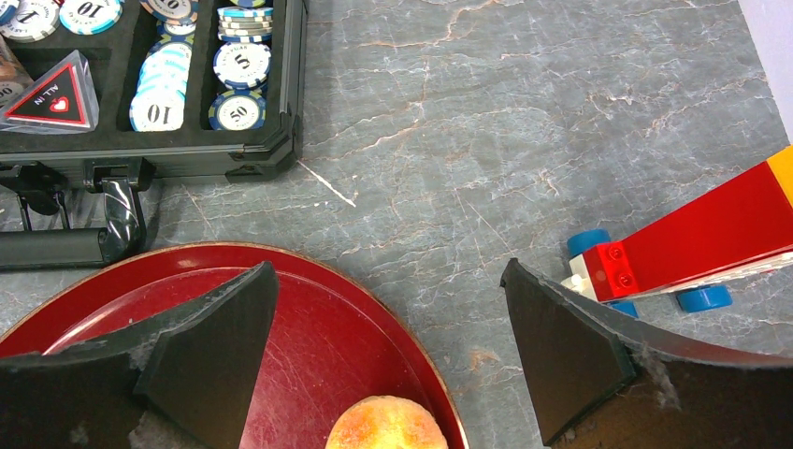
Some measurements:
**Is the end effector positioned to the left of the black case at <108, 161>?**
No

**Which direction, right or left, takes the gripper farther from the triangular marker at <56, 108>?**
Right

